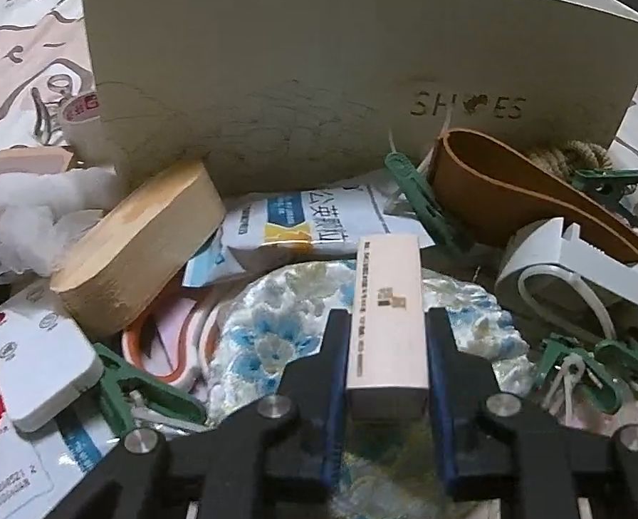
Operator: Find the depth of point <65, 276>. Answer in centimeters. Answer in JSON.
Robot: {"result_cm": 14.2}
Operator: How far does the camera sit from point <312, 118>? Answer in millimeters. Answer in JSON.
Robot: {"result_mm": 195}
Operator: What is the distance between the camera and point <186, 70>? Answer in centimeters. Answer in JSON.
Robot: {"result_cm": 16.8}
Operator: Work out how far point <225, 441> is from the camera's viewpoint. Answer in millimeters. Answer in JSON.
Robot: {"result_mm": 71}
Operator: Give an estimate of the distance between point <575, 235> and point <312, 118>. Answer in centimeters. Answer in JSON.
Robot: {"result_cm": 12.5}
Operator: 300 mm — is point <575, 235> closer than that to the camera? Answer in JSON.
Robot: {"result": true}
